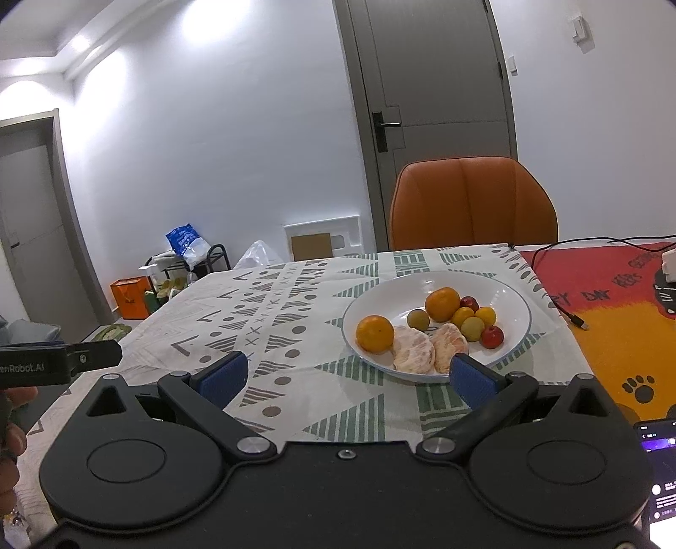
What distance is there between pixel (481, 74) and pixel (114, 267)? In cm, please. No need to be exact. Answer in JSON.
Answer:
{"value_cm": 312}
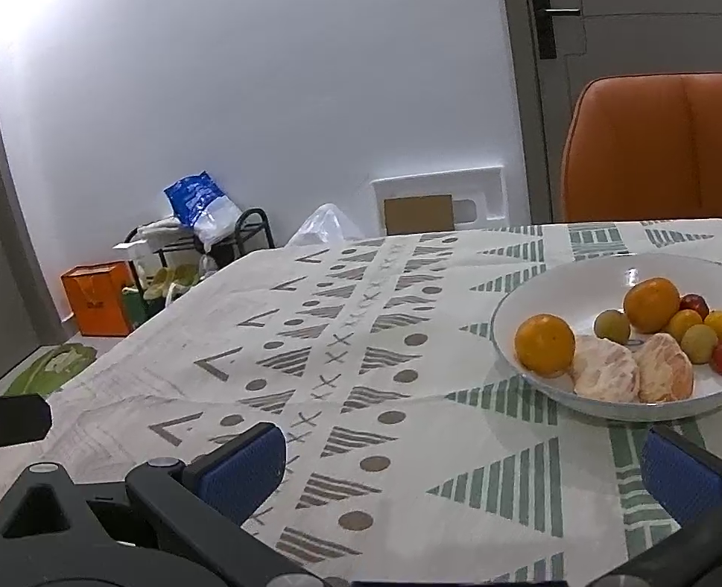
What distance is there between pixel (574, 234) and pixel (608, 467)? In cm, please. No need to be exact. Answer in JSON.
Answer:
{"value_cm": 37}
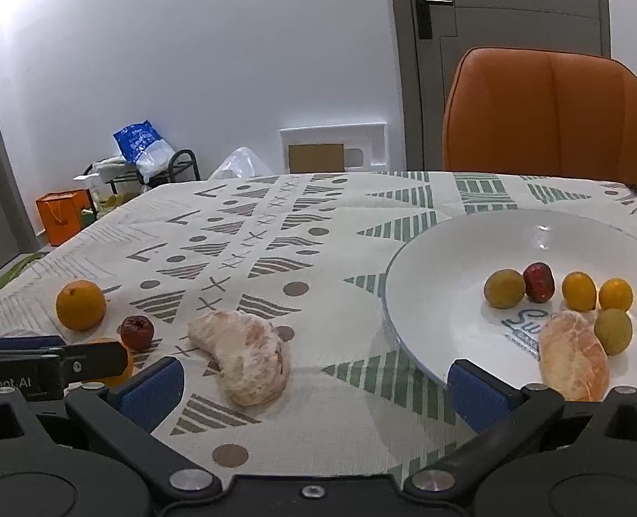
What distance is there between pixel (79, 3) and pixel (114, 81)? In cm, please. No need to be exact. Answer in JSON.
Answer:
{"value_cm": 53}
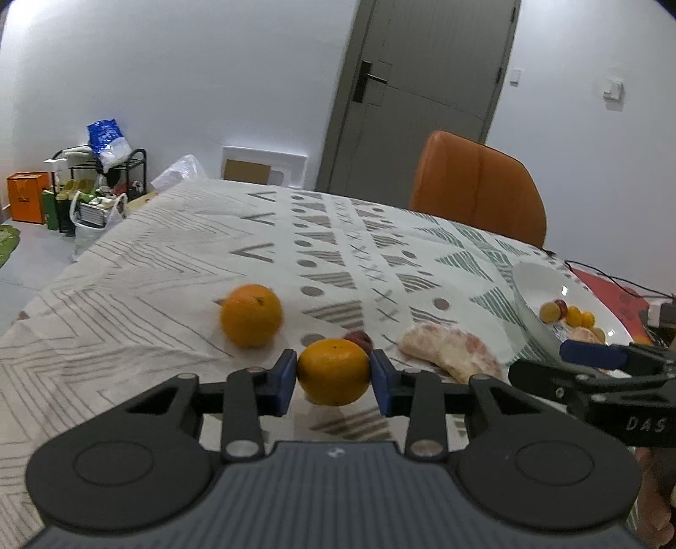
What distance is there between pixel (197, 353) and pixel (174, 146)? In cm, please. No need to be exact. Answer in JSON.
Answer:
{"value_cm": 169}
